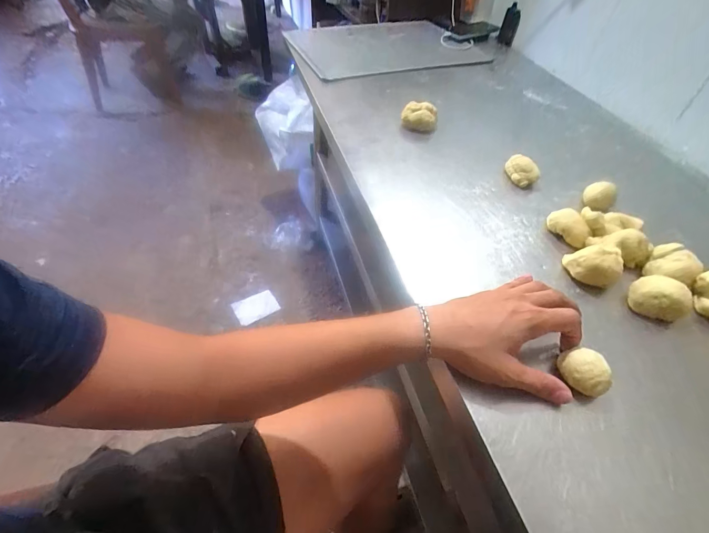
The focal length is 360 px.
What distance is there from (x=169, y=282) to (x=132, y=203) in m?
0.618

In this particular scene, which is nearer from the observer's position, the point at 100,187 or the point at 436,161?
the point at 436,161

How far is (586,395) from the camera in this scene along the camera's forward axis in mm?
340

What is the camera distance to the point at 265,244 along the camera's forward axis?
5.012 ft

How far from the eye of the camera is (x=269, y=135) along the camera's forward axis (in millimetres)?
1324

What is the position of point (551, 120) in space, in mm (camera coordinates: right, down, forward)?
(385, -283, 710)

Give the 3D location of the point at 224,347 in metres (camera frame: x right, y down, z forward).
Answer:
(-0.132, 0.083, 0.372)

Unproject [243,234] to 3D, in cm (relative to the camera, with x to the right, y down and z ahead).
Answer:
(-48.1, -13.8, 157.5)

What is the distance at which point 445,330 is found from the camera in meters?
0.339

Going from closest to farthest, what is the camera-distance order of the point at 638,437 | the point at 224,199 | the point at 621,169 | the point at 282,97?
the point at 638,437 → the point at 621,169 → the point at 282,97 → the point at 224,199

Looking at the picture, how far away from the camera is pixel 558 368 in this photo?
0.360m

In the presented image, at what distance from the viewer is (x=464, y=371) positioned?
1.125 ft

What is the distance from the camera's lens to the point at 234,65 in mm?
2211

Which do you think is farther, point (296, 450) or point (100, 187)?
point (100, 187)

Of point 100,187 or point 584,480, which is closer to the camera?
point 584,480

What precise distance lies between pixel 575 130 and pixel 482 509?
71.6cm

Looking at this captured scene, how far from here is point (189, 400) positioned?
34.8 centimetres

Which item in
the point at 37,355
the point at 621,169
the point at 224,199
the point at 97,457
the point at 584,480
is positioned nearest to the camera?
the point at 37,355

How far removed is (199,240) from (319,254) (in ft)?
1.721

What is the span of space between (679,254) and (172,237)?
5.342ft

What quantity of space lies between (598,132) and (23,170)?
2198 mm

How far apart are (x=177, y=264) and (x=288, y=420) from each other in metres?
1.060

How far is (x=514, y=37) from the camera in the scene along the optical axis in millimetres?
929
